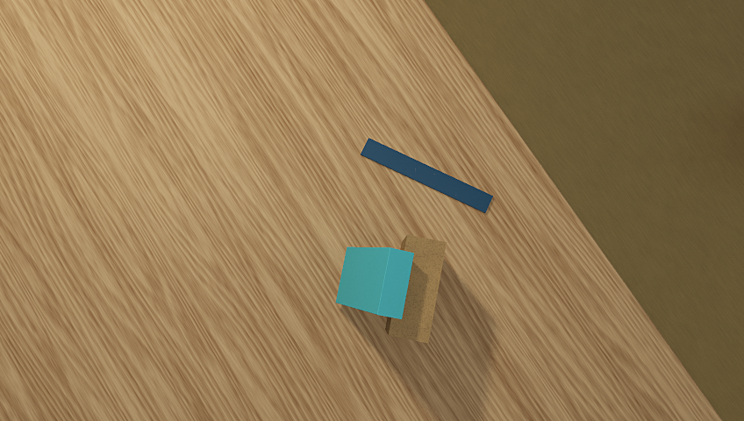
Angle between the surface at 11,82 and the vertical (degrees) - 90 deg
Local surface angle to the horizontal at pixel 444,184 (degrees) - 0 deg
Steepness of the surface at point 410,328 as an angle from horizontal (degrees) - 0 deg
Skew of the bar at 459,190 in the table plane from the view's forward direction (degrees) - 69 deg
